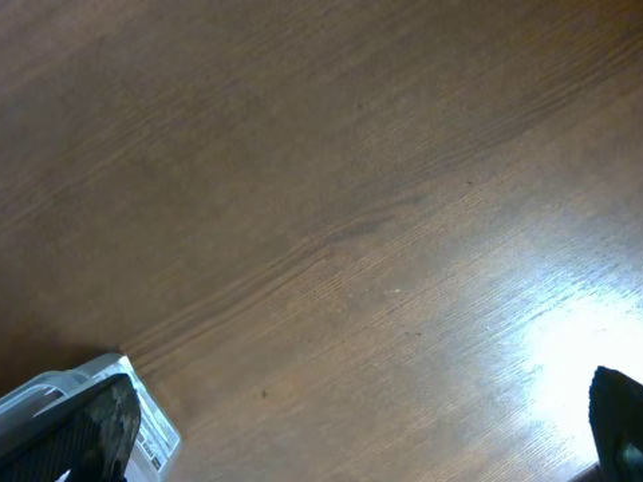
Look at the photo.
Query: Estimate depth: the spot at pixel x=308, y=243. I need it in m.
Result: 0.397 m
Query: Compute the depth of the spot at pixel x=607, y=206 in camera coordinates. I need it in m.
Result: 0.392 m
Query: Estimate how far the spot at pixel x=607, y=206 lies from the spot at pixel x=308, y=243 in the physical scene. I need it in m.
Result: 0.283 m
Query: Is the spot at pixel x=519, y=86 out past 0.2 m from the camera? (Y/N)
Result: Y
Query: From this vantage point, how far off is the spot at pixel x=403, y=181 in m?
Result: 0.394 m
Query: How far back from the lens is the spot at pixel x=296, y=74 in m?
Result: 0.392 m
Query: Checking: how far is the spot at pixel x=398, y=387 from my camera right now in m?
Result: 0.402 m
